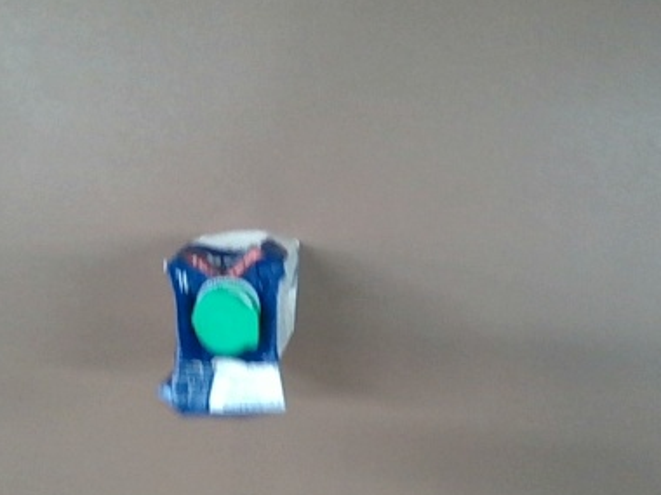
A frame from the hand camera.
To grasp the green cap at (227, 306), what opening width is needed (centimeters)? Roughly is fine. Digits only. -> 3
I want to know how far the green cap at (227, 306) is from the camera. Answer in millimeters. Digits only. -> 314
